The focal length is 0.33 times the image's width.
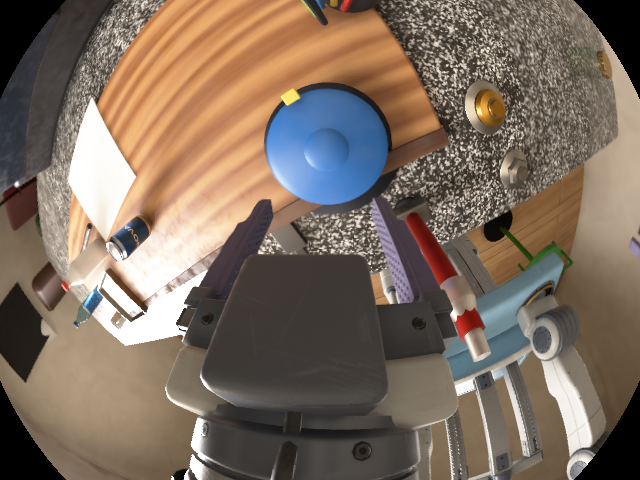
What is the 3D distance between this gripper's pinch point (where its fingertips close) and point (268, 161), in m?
0.191

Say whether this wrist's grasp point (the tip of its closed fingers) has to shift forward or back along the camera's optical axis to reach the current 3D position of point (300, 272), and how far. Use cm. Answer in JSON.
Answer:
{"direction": "back", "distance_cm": 12.1}

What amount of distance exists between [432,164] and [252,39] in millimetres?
352

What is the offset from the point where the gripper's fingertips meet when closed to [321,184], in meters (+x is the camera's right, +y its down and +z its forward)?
(0.001, -0.052, 0.124)

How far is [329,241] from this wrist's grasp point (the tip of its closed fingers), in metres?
0.244

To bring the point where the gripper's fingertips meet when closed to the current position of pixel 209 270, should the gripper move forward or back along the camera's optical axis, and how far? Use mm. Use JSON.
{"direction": "back", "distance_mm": 73}

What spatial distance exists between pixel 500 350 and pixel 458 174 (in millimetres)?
454

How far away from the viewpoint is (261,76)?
9.20 inches

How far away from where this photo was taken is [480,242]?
1480mm

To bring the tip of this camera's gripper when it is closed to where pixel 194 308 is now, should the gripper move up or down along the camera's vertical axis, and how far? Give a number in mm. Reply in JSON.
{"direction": "down", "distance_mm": 55}

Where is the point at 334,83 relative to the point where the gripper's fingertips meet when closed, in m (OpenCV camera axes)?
(0.019, -0.192, 0.071)

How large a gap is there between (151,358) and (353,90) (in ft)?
13.418

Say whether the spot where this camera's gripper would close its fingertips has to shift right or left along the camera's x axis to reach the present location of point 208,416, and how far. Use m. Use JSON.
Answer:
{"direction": "left", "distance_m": 0.027}

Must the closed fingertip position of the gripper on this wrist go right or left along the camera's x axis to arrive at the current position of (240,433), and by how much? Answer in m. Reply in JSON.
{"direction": "left", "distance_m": 0.016}

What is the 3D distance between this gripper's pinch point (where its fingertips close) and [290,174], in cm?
14.3

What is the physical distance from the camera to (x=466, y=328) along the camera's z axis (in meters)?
0.147

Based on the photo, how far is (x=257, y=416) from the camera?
0.098 feet

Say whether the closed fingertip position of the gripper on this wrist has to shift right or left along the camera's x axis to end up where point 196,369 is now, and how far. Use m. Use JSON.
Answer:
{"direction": "left", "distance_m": 0.036}

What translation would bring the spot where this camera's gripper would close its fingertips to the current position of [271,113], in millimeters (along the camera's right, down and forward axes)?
(-73, -160, 100)

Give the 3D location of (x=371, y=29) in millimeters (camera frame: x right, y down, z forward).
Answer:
(72, -296, 183)
